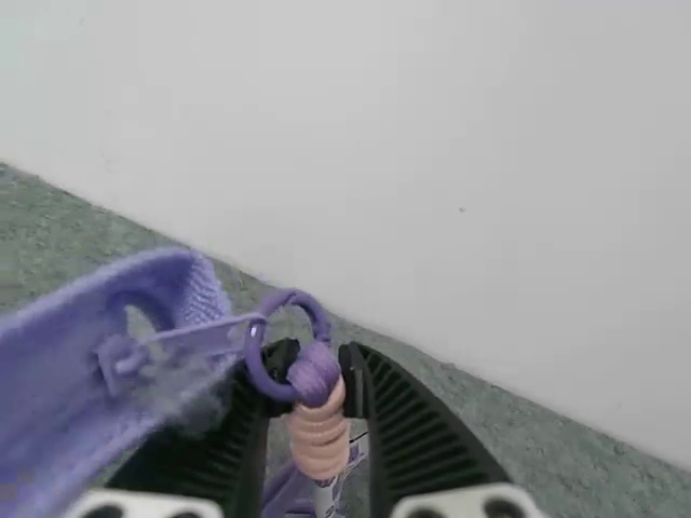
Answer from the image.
### Estimate how far from the lens pixel (462, 117) is. (Unit: mm) No need to be exact. Don't use digits.
Two hundred eighty-two millimetres.

### How far away from the viewer does pixel (550, 340) sit? (Unit: mm) No need to be exact. Don't use digits.
Three hundred eighty-seven millimetres.

### Which object lies further away from the lens, pixel (625, 381) or pixel (639, 272)?
Pixel (625, 381).

